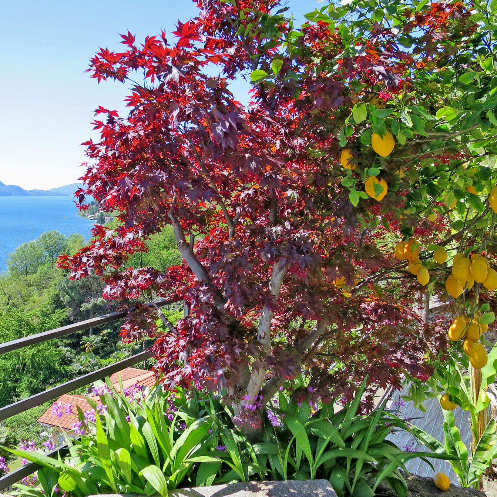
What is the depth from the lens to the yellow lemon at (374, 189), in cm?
164.1
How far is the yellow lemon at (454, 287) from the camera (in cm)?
164.9
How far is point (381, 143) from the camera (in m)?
1.50
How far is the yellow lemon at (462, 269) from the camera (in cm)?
157.2
